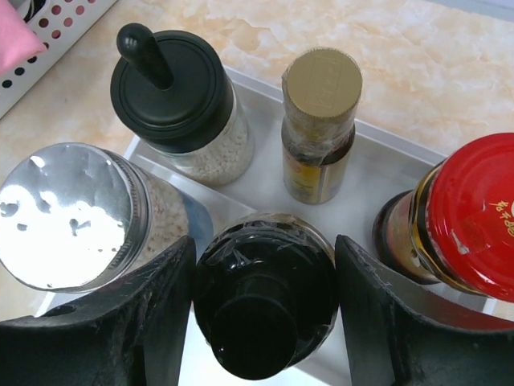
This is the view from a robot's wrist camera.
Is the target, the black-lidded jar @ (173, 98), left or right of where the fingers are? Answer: left
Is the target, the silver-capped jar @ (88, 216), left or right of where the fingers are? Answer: left
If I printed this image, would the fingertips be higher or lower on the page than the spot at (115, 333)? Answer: higher
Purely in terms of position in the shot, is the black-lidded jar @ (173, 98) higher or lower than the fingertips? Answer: higher
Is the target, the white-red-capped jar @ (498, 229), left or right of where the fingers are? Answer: right
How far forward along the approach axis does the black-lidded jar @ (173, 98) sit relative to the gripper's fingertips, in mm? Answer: 72 mm
